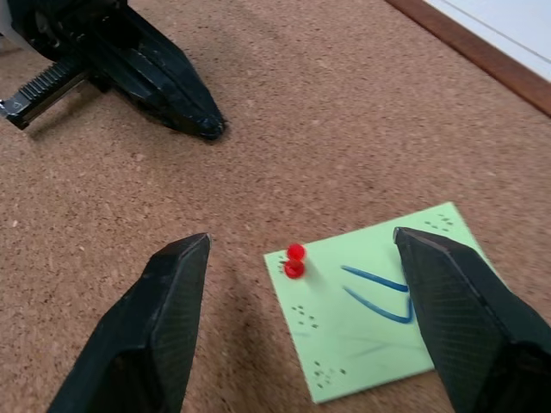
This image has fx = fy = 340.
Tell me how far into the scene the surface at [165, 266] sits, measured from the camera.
Approximately 0.08 m.
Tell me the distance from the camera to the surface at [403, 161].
Approximately 0.15 m.
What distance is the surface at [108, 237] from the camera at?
Approximately 0.14 m.
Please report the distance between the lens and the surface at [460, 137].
Approximately 0.15 m.
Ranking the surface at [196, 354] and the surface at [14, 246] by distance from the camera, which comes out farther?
The surface at [14, 246].
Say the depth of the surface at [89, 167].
Approximately 0.16 m.
